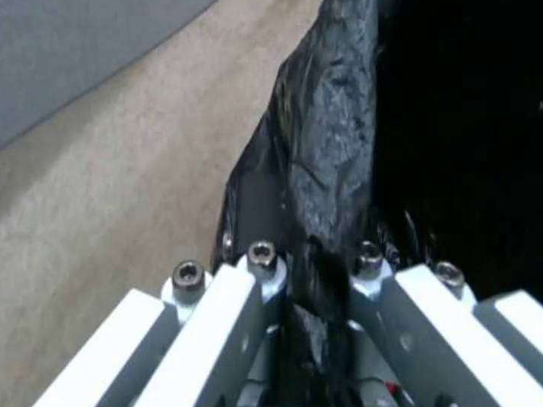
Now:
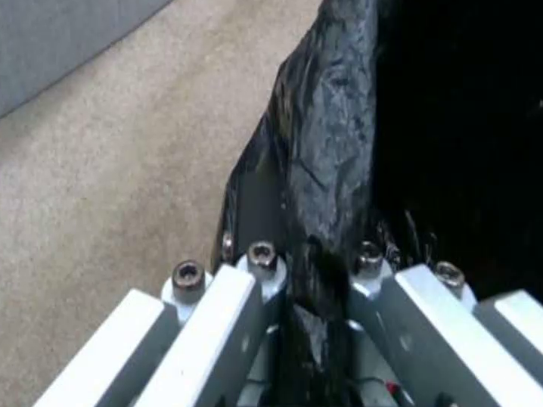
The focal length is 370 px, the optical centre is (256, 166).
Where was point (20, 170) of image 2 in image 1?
[87, 150]
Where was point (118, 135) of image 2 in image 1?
[169, 123]
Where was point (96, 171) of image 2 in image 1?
[152, 153]
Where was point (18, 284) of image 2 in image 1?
[92, 245]
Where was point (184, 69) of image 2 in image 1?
[224, 68]
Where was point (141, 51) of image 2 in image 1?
[184, 50]
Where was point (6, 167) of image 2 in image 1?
[74, 147]
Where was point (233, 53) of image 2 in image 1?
[266, 55]
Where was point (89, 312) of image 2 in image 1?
[154, 271]
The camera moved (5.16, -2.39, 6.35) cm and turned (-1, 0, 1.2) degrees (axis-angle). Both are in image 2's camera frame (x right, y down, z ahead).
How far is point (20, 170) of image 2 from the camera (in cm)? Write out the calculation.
Same point in image 1: (87, 150)
Lens distortion: small
With the camera's turn undone = (87, 150) rotated by (1, 0, -1.2) degrees = (86, 147)
Disparity in x = 86 − 20 = 66 px
Pixels from centre = 86 − 256 = -170 px
Depth = (focal length × move right − pixels from centre × move ahead) / disparity = (370 × 5.16 − (-170) × 6.35) / 66 = (1909.2 − (-1079.5)) / 66 = 2988.7 / 66 = 45.3 cm
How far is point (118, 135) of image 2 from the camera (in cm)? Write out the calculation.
Same point in image 1: (169, 123)
Lens distortion: small, but non-square pixels can throw off triangulation
Depth by eye ≈ 49.0 cm
